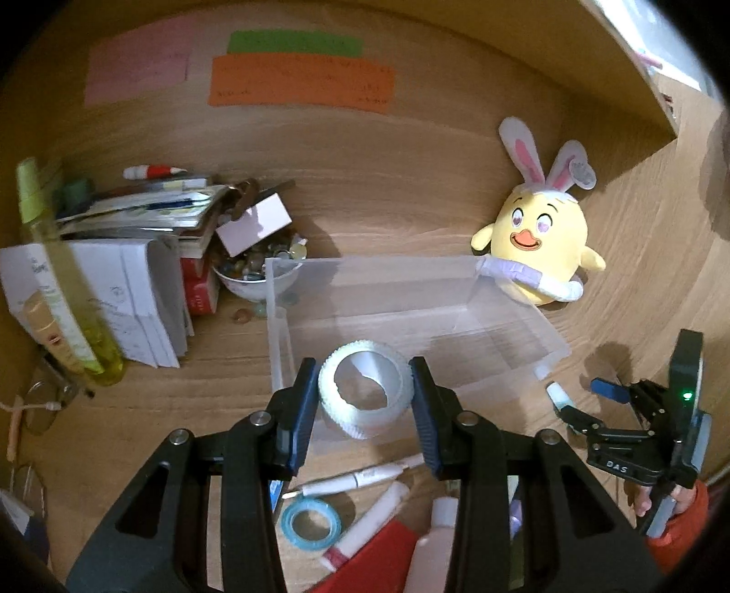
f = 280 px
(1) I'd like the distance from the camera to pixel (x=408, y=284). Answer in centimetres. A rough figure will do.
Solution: About 31 cm from the camera.
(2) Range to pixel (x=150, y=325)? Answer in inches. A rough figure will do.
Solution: Estimated at 7 in.
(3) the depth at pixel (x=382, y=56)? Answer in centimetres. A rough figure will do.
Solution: Maybe 23 cm.
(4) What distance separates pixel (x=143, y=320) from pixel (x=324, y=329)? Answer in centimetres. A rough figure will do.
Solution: roughly 18 cm
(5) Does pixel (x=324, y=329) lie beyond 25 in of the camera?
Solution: Nope
